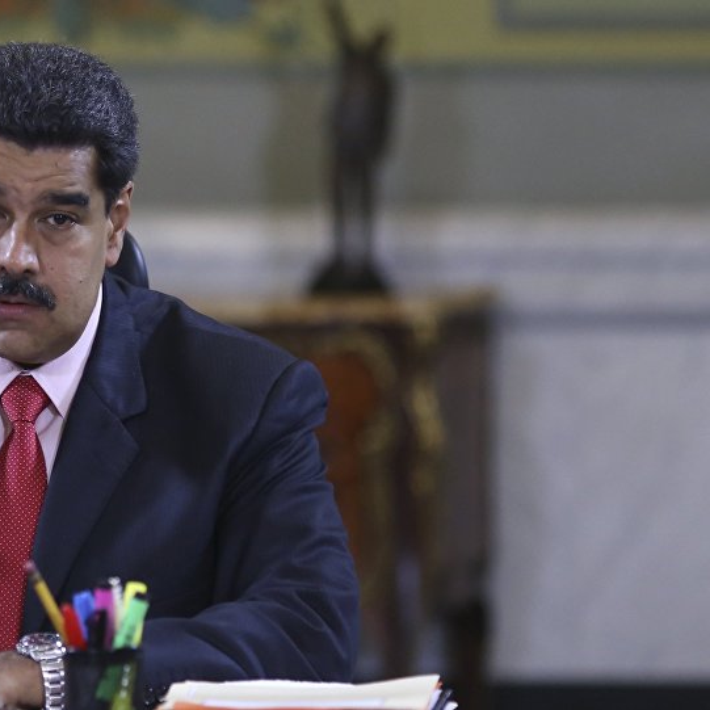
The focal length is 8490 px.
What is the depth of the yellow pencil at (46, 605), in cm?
647.8
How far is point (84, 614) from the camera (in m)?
6.448
